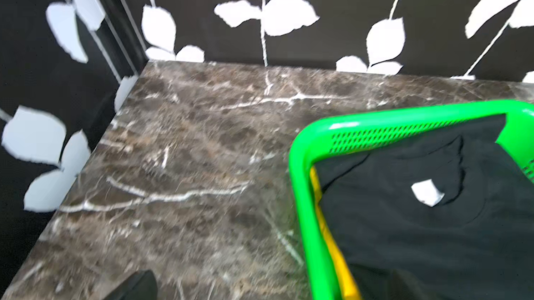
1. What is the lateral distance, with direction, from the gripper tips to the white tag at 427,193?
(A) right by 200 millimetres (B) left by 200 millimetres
(A) right by 200 millimetres
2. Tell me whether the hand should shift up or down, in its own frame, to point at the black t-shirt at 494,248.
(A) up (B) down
(B) down
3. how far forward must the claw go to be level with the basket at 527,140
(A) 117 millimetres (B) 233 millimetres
(B) 233 millimetres
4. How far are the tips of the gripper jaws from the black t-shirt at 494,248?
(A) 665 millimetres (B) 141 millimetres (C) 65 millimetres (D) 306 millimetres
(D) 306 millimetres
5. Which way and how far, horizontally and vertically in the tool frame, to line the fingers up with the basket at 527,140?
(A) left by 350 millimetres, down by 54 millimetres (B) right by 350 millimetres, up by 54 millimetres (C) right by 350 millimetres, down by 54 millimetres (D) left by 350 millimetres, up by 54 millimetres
(C) right by 350 millimetres, down by 54 millimetres
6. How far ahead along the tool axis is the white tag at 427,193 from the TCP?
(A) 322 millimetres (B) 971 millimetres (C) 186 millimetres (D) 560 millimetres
(C) 186 millimetres
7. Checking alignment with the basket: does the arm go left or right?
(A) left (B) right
(B) right
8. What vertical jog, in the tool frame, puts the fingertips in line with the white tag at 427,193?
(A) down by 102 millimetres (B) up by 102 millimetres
(A) down by 102 millimetres
